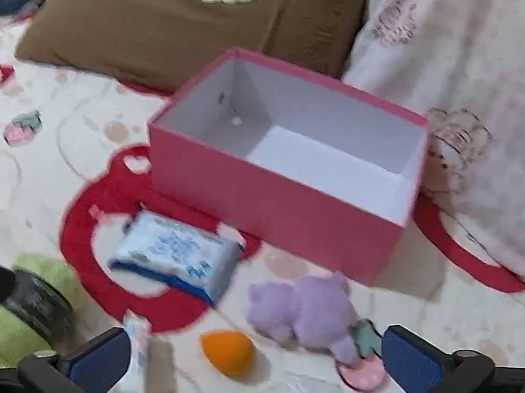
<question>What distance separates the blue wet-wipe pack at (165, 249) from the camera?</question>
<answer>41.4cm</answer>
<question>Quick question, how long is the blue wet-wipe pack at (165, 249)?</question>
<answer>12.4cm</answer>
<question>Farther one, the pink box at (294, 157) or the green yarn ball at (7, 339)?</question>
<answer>The pink box</answer>
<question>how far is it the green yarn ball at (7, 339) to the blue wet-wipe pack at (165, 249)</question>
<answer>18.8cm</answer>
